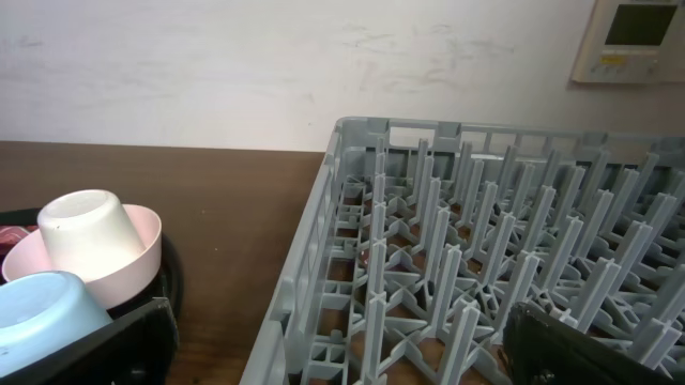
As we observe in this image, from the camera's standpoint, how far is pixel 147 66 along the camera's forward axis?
56.8 cm

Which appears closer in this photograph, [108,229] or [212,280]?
[108,229]

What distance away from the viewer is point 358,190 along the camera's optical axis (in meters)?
0.47

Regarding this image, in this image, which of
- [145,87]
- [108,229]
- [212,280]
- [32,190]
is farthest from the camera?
[145,87]

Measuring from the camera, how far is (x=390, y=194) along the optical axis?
45.6 centimetres

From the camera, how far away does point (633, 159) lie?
0.44 metres

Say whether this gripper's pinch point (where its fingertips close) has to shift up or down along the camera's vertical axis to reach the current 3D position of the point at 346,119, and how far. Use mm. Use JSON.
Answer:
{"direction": "up", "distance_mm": 130}

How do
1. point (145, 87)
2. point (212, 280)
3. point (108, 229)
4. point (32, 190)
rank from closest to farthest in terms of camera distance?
point (108, 229)
point (212, 280)
point (32, 190)
point (145, 87)

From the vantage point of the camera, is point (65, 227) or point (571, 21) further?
point (571, 21)

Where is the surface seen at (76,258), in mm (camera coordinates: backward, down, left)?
(-287, 56, 219)

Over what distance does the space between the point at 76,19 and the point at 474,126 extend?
0.62 metres

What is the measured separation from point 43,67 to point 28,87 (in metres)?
0.05

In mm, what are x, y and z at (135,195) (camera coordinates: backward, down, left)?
(-483, 6, 286)

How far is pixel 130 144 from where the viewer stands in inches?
25.08

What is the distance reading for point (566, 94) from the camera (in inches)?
21.81

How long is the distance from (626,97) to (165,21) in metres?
0.74

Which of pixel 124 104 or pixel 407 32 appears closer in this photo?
pixel 407 32

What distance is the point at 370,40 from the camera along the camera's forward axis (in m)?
0.53

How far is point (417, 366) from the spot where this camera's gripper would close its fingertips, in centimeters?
19.7

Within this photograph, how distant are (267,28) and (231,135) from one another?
191 millimetres

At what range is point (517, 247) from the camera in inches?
14.40

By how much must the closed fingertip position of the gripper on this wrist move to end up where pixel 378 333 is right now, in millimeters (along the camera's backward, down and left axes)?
(-121, 54, -24)

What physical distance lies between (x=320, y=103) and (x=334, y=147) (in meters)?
0.23

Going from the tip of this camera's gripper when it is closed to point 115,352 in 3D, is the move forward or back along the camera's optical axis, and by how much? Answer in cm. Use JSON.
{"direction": "back", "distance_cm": 2.5}

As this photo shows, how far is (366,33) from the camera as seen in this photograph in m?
0.53

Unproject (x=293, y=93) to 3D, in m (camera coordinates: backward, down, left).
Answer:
(-0.577, -0.162, 0.076)

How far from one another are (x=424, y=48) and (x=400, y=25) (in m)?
0.05
